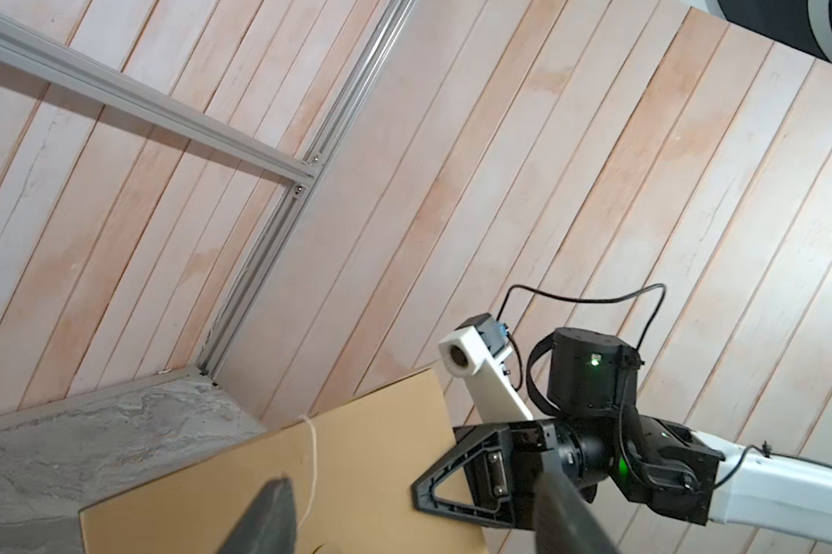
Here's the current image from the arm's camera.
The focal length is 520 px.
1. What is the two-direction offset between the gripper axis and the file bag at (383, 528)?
Left by 18 millimetres / down by 223 millimetres.
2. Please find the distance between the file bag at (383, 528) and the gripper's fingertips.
261 millimetres.
